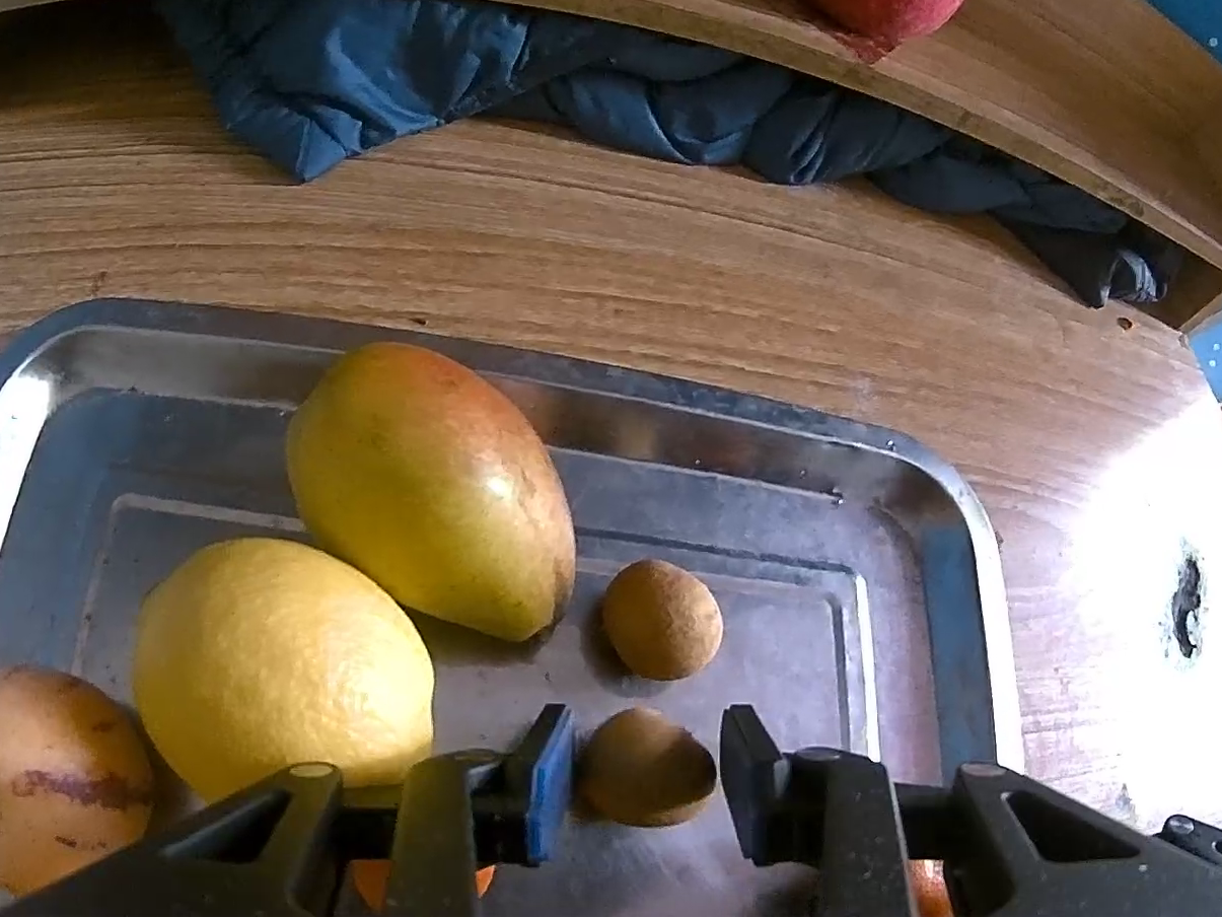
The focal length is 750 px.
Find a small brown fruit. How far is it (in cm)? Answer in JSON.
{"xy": [661, 619], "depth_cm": 17.1}
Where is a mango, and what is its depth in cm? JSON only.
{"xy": [431, 487], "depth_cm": 13.8}
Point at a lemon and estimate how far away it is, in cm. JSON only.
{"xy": [283, 660], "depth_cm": 11.4}
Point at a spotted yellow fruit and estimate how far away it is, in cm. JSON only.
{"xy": [39, 775], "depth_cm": 9.8}
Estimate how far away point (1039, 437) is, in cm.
27.3
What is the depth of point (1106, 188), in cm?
27.0
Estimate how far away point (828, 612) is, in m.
0.21
